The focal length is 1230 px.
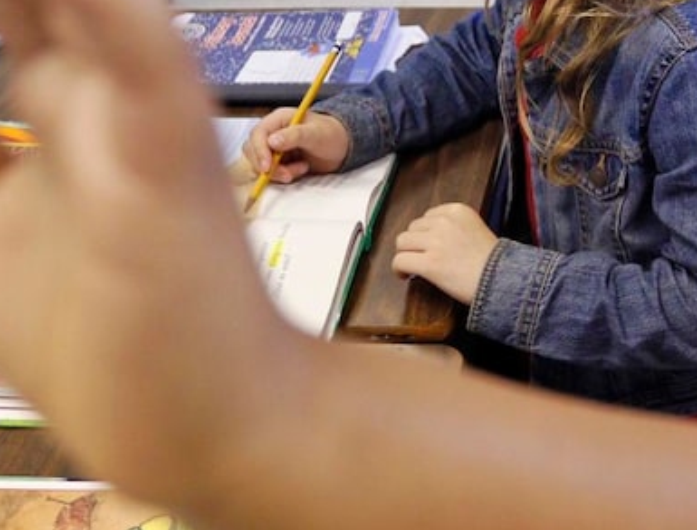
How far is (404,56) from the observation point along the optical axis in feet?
4.61

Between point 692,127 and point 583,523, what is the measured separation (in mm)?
827

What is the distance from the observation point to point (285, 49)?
4.97ft

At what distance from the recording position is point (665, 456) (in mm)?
297

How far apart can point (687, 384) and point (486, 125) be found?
36 cm

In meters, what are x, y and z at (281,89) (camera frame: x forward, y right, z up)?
(1.41, -0.08, 0.20)

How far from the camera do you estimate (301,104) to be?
135 centimetres

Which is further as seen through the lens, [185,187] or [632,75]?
[632,75]

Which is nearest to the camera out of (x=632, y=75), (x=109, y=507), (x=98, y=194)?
(x=98, y=194)

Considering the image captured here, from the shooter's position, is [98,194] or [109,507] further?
[109,507]

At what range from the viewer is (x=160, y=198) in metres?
0.26

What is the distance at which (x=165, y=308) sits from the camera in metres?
0.27

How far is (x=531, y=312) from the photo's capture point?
1086 millimetres

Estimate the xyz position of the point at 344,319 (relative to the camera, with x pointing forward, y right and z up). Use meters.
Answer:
(1.04, 0.00, -0.05)

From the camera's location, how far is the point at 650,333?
1076 millimetres

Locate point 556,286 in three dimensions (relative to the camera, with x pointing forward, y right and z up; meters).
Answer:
(1.09, 0.19, -0.02)

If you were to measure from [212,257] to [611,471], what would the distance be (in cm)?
11

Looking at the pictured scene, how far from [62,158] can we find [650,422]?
0.15 m

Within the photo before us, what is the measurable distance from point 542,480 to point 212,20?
1.40 metres

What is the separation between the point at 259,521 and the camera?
28 cm

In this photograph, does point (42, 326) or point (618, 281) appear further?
point (618, 281)

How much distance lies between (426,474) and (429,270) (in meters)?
0.77

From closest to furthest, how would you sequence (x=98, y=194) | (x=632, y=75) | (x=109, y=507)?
(x=98, y=194) → (x=109, y=507) → (x=632, y=75)
